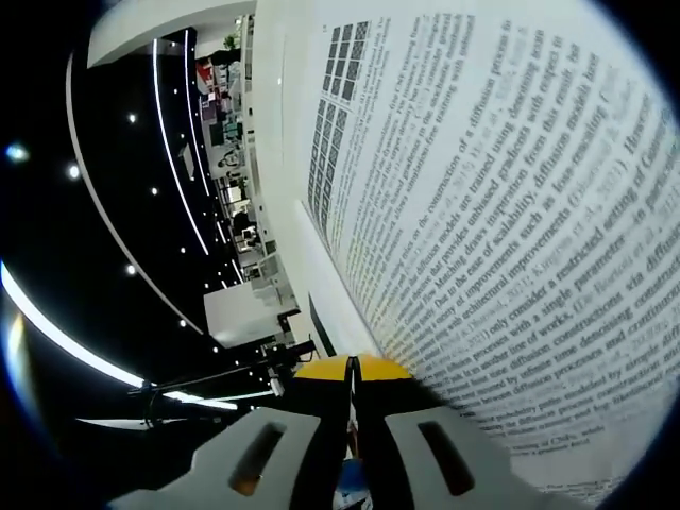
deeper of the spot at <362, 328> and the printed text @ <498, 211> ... spot at <362, 328>
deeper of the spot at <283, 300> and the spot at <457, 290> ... spot at <283, 300>
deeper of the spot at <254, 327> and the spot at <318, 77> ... spot at <254, 327>
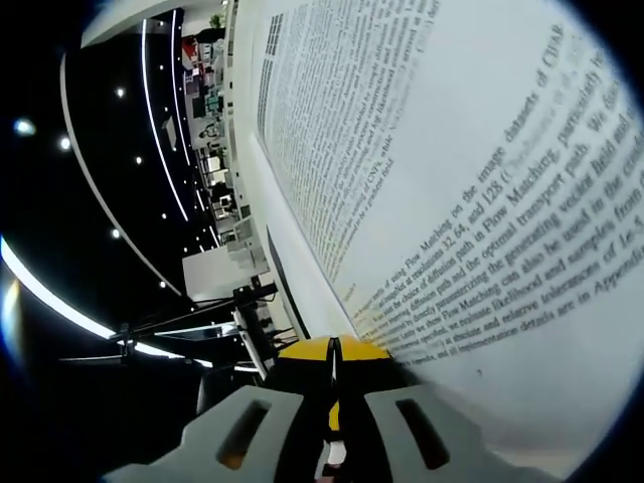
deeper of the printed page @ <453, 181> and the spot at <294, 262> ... spot at <294, 262>
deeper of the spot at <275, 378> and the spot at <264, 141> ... spot at <264, 141>
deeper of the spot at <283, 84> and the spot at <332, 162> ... spot at <283, 84>
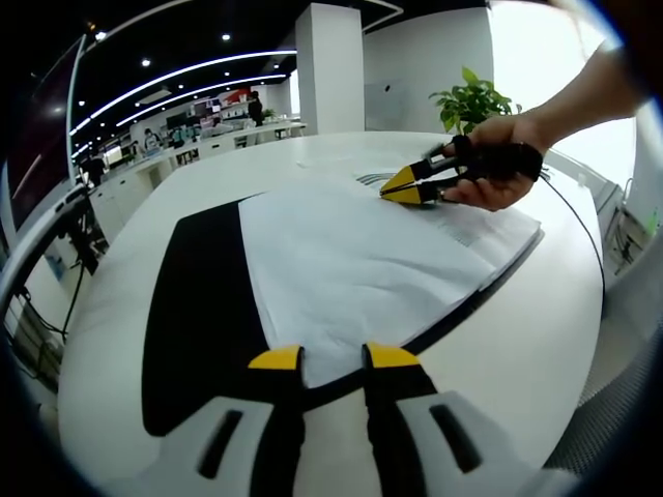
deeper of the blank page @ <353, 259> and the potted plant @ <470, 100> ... potted plant
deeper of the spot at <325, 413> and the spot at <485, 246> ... spot at <485, 246>
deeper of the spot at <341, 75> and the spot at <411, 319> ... spot at <341, 75>
